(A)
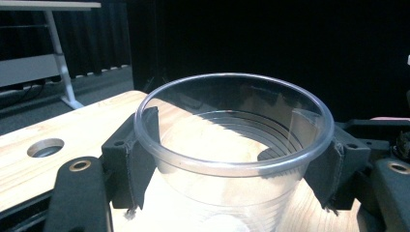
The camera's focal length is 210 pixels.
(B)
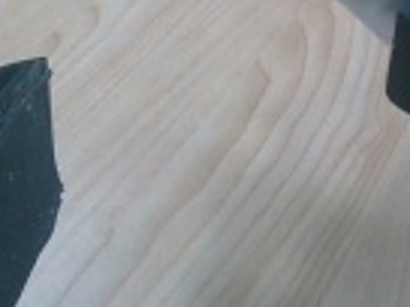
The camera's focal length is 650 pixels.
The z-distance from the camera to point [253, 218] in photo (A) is 0.08 m.
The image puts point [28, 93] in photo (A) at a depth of 1.70 m.
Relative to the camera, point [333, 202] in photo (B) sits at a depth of 0.29 m.
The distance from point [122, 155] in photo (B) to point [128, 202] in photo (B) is 0.03 m.
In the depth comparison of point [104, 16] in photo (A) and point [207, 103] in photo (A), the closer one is point [207, 103] in photo (A).
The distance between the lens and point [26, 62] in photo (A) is 1.34 m.
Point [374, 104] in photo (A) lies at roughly 0.70 m from the camera.
